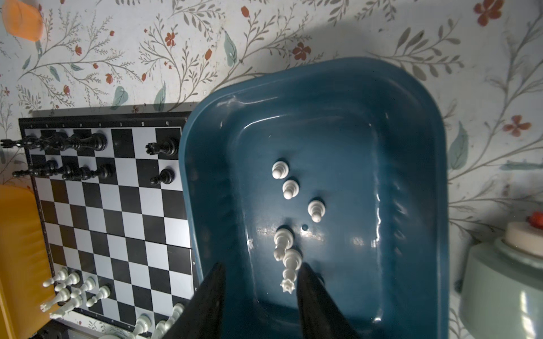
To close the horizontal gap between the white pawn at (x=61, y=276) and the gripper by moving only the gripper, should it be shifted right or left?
left
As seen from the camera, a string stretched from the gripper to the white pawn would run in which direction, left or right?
left
